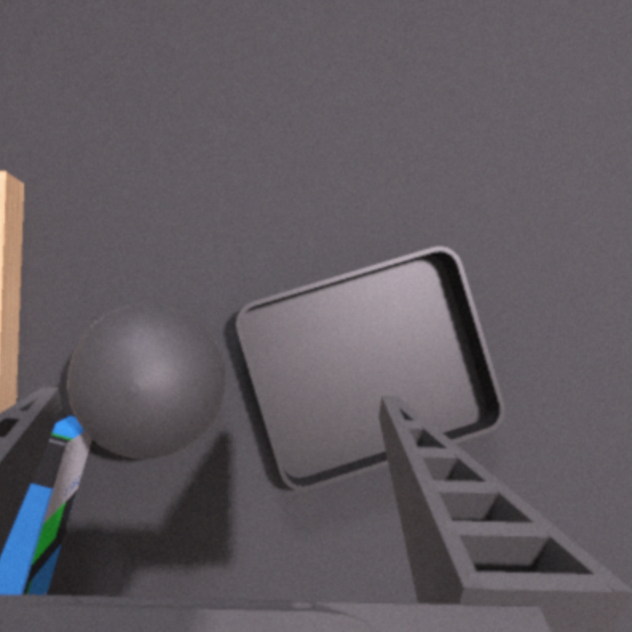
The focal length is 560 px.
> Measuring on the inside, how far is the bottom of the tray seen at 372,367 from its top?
roughly 1.5 cm
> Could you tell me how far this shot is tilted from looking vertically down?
roughly 8°
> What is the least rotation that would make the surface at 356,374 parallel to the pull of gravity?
roughly 90°
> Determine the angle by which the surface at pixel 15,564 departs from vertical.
roughly 90°
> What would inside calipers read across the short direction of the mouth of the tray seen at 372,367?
roughly 8.8 cm
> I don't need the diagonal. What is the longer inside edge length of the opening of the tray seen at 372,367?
roughly 10.7 cm
